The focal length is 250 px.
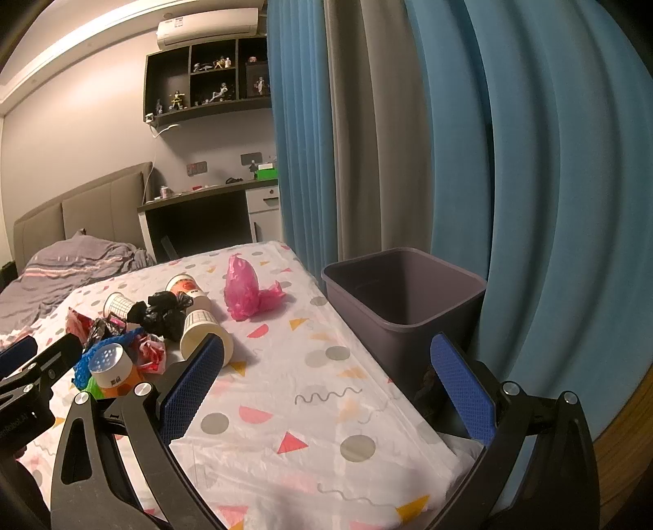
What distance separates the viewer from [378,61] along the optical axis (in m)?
0.385

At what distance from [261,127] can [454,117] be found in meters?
1.864

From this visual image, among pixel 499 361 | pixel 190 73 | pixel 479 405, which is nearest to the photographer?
pixel 479 405

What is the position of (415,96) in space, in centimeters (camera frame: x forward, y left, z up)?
(40.1, -18.1, 34.5)

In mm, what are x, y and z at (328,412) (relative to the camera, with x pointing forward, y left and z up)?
(227, -3, -147)

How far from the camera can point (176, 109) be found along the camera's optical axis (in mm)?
1369

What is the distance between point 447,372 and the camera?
0.289ft

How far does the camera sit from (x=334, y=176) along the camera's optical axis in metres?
0.672

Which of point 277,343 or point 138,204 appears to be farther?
point 138,204

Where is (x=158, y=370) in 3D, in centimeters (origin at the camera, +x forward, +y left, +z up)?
(24.7, 21.0, -12.9)

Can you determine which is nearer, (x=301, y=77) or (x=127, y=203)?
(x=301, y=77)

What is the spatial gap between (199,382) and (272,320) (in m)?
0.317

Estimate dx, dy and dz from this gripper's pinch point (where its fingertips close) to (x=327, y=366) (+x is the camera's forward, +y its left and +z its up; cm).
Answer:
(16.1, -0.2, -8.3)

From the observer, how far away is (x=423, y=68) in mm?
365

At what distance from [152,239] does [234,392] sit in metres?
1.510

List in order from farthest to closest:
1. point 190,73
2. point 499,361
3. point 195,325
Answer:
point 190,73, point 499,361, point 195,325

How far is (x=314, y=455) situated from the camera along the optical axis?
18.0 centimetres

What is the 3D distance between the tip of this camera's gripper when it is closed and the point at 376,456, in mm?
143

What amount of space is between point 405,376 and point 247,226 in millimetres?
1450

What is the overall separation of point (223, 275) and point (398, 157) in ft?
1.557

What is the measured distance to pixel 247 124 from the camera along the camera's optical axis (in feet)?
5.716

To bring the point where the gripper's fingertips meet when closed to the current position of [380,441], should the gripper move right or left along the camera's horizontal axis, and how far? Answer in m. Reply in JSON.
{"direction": "right", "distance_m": 0.049}

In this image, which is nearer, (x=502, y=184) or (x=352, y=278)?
(x=502, y=184)

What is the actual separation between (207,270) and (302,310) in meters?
0.336

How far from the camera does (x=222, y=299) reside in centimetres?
46.2

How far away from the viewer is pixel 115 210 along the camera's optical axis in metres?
1.333

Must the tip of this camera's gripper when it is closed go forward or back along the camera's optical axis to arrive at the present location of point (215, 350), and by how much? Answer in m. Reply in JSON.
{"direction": "back", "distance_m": 0.033}
